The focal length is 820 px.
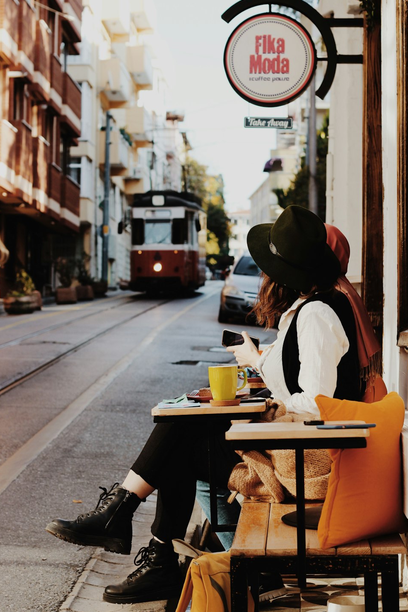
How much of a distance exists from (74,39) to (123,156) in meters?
9.00

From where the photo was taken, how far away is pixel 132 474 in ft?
11.9

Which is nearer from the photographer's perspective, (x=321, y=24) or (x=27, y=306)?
(x=321, y=24)

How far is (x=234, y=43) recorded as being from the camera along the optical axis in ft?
22.9

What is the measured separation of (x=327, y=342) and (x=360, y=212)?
18.5 ft

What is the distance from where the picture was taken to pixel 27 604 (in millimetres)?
3573

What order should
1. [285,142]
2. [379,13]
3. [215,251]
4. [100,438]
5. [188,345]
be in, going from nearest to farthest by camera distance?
[379,13] < [100,438] < [188,345] < [285,142] < [215,251]

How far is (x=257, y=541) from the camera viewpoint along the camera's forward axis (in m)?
2.63

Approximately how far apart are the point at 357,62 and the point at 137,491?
4.27 meters

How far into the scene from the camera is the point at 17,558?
13.7 feet

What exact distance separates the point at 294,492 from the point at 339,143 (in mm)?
6825

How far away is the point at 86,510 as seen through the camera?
5061mm

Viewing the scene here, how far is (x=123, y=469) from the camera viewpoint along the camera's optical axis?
239 inches

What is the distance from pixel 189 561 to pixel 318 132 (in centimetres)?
2890

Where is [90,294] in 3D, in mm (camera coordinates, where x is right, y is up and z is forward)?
(-3880, 386, 27987)

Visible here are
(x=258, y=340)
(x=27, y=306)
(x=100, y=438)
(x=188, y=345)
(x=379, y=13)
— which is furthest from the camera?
(x=27, y=306)

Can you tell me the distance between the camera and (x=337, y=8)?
30.1 feet

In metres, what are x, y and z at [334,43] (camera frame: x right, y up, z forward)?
(1.03, 2.07, 6.49)

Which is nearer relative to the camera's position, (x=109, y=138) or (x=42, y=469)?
(x=42, y=469)

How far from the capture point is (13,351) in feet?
41.4

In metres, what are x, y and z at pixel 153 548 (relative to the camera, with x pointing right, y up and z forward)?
(-0.22, -1.07, 3.64)

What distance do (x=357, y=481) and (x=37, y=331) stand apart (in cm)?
1333

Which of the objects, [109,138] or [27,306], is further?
[109,138]
